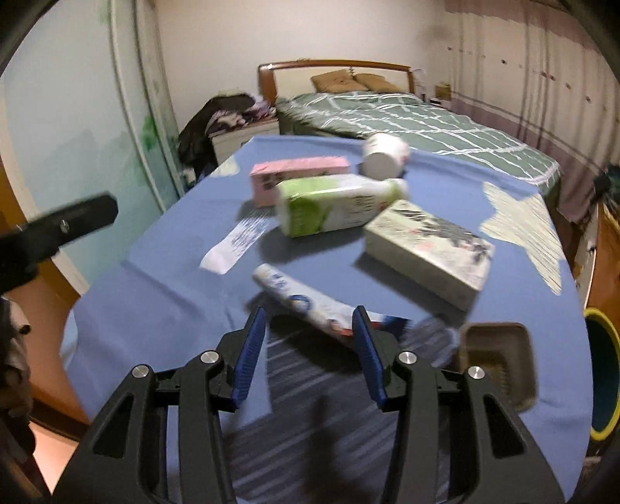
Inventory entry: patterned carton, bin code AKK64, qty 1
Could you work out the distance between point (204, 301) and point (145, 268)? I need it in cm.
11.4 centimetres.

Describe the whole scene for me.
A gripper with dark jaws and blue tips is over a table covered by a blue cloth with pale star shapes. On the cloth are a pink box, a green and white bottle, a white cup-like item, a patterned box, a white and blue tube, a paper strip and a small brownish tray. Behind it is a bedroom with a bed in a green checked cover, curtains and a sliding door.

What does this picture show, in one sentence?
A robot or hand-held gripper reaches toward a tube on a blue-covered table with boxes, a bottle and a tray, in a bedroom.

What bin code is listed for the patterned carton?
AKK64

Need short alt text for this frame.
Gripper over household items on a blue tablecloth

